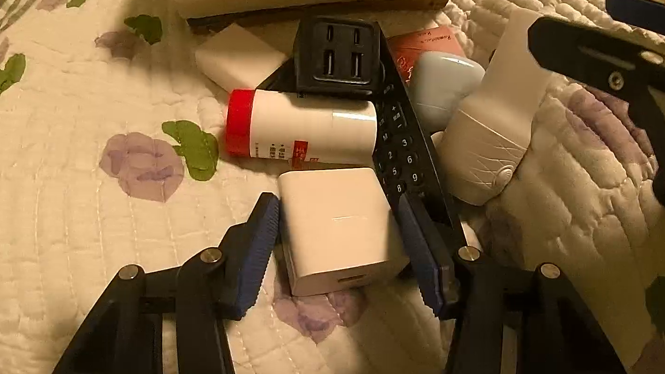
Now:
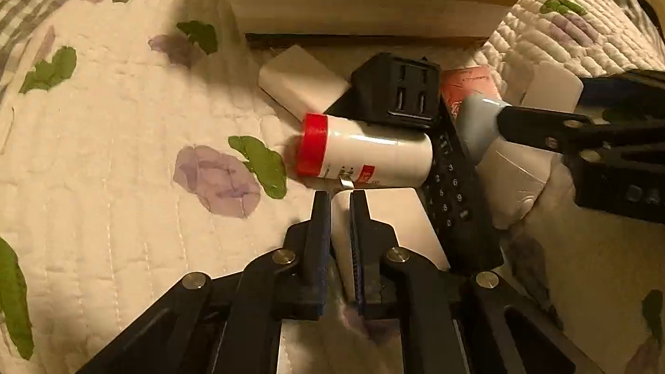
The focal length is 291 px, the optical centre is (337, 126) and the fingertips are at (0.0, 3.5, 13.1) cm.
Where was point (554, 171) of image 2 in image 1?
[536, 134]
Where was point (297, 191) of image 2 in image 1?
[228, 173]
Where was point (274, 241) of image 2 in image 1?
[193, 226]
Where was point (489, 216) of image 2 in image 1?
[458, 192]
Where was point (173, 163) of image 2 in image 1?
[102, 150]
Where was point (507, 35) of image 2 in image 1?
out of view
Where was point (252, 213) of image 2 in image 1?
[172, 195]
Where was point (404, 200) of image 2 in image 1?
[358, 182]
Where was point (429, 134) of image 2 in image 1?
[376, 103]
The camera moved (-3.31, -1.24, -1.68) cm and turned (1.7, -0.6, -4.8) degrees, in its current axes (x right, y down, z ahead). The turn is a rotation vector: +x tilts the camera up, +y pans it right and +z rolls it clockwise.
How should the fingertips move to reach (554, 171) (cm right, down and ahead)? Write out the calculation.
Same point in image 1: (536, 134)
Lens distortion: too large to triangulate
Depth ≈ 13.4 cm
Right of the camera ≈ 12.7 cm
Down from the camera ≈ 2.6 cm
Offset = (right, down, depth) - fingertips = (12.7, 2.6, 13.4) - (0.0, 3.5, 13.1) = (12.7, -0.9, 0.3) cm
Between the fingers? no
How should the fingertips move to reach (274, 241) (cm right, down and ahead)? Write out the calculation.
Same point in image 1: (193, 226)
Lens distortion: too large to triangulate
Depth ≈ 11.9 cm
Right of the camera ≈ -2.8 cm
Down from the camera ≈ 5.1 cm
Offset = (right, down, depth) - fingertips = (-2.8, 5.1, 11.9) - (0.0, 3.5, 13.1) = (-2.8, 1.6, -1.2) cm
Between the fingers? maybe
